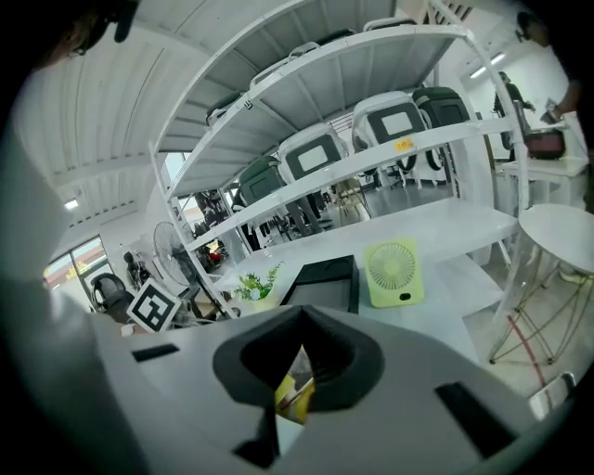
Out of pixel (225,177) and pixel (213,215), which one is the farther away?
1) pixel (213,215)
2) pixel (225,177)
1
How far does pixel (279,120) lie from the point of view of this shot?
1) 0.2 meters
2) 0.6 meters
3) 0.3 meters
2
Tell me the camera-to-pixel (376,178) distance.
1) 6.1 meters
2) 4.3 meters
2
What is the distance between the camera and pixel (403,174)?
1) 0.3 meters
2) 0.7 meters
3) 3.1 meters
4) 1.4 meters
3
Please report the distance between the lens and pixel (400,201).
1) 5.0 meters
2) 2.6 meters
2
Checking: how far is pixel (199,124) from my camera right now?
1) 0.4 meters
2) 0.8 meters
2
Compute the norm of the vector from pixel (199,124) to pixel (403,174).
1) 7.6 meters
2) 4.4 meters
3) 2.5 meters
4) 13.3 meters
2
